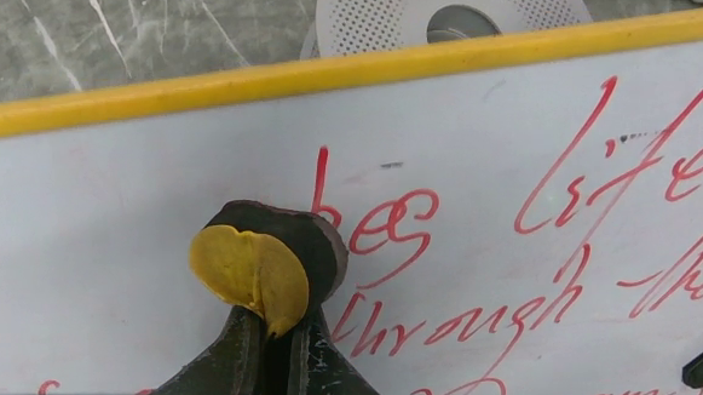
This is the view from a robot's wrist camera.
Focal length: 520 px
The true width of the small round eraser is 32 millimetres.
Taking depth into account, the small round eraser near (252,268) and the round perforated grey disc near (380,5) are 267 millimetres apart.
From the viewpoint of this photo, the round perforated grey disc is 328 millimetres away.
